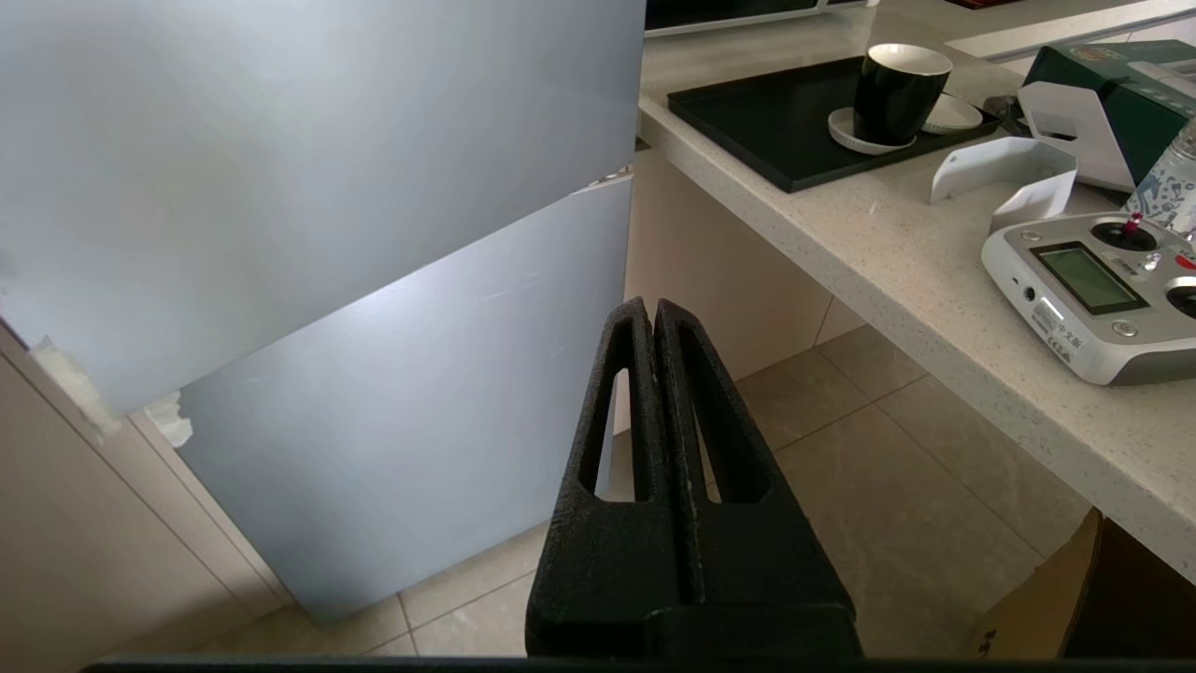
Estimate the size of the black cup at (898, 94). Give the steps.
Real size: about 11.9 cm
Edges: (884, 144), (913, 44)
Size in the image = sqrt((913 - 884)^2 + (144 - 44)^2) = 104 px
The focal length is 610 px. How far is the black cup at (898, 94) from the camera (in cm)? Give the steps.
Depth = focal length * real size / size in the image = 610 * 11.9 / 104 = 69.8 cm
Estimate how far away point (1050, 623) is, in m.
0.846
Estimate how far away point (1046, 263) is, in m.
0.498
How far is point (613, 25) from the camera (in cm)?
62.5
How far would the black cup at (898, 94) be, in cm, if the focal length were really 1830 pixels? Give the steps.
Depth = focal length * real size / size in the image = 1830 * 11.9 / 104 = 209.4 cm
